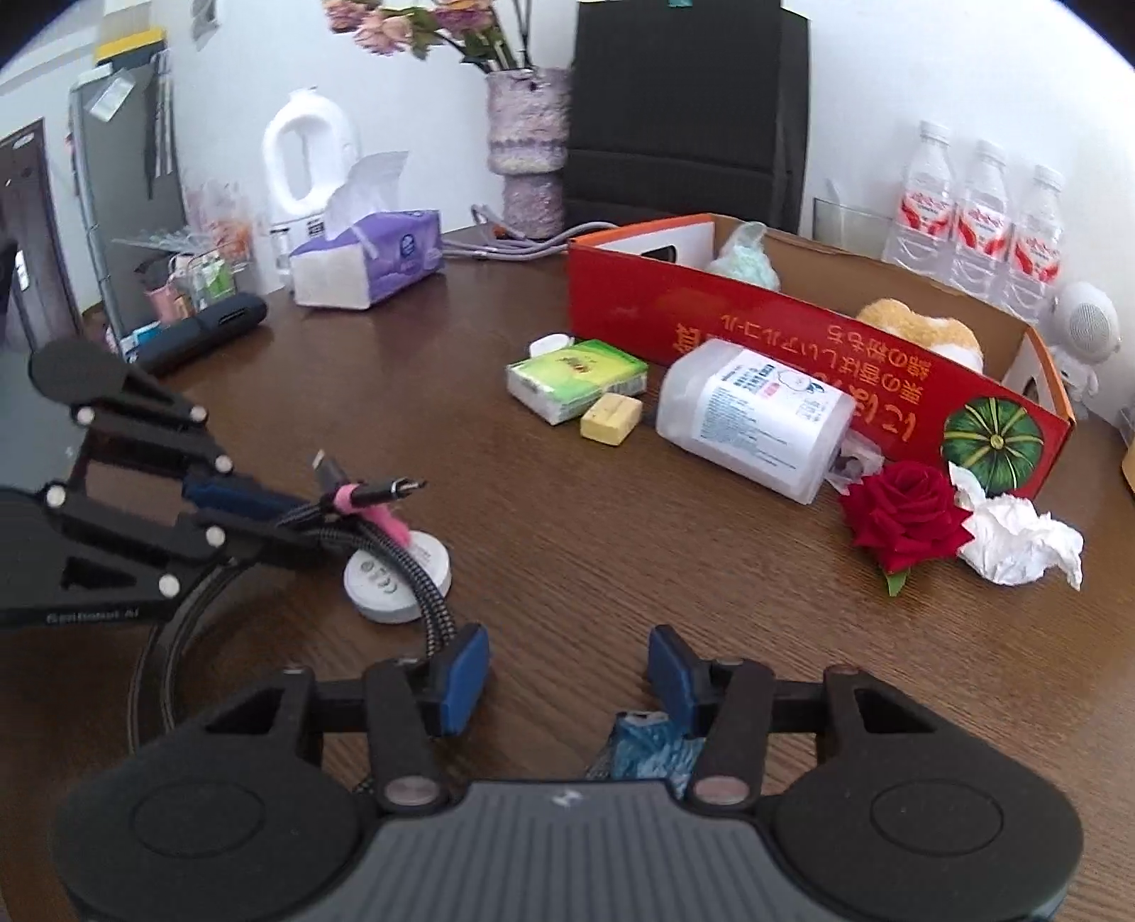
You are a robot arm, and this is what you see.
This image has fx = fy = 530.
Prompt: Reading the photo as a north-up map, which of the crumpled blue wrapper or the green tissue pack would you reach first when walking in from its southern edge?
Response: the crumpled blue wrapper

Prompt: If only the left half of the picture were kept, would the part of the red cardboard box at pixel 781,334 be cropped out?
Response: yes

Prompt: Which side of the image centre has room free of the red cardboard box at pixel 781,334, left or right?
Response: left

